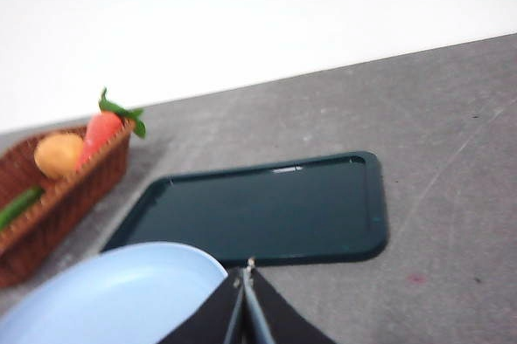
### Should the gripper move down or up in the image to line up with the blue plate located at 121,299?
down

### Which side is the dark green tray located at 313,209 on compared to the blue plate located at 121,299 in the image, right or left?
right

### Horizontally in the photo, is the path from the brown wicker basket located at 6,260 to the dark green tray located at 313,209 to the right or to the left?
right

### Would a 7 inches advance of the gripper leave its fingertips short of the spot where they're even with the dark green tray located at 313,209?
yes

